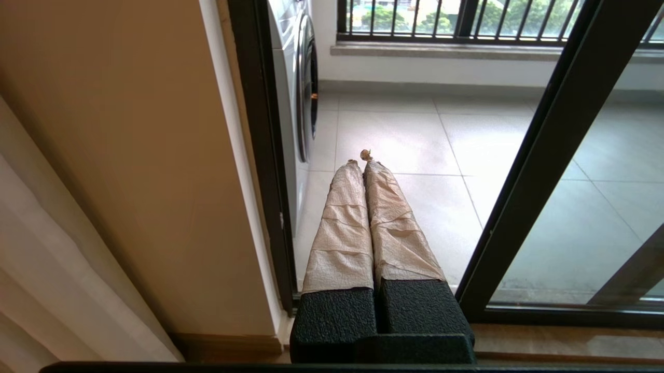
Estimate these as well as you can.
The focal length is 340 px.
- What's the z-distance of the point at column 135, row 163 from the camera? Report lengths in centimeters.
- 52.3 centimeters
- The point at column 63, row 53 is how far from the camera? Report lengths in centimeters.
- 41.8 centimeters
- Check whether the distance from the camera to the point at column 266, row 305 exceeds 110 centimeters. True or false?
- false
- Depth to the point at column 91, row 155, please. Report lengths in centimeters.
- 51.2 centimeters
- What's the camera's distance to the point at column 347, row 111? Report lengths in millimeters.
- 1957 millimeters
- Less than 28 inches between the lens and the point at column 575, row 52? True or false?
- true
